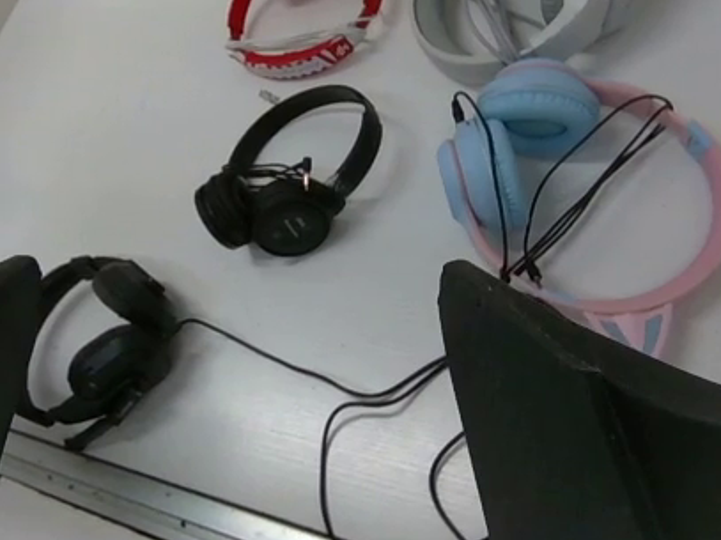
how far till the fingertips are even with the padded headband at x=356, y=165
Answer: The remaining forward travel before the fingers are even with the padded headband at x=356, y=165 is 12.1 in.
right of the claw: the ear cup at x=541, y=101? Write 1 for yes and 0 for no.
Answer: 1
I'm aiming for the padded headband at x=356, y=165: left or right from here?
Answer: The padded headband at x=356, y=165 lies to the gripper's right.
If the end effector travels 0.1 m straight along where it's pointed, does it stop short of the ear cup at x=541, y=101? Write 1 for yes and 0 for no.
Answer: 1
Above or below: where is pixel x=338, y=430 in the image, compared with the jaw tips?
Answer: Pixel x=338, y=430 appears below the jaw tips in the image.
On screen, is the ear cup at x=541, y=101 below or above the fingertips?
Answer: In the camera image, the ear cup at x=541, y=101 is above the fingertips.
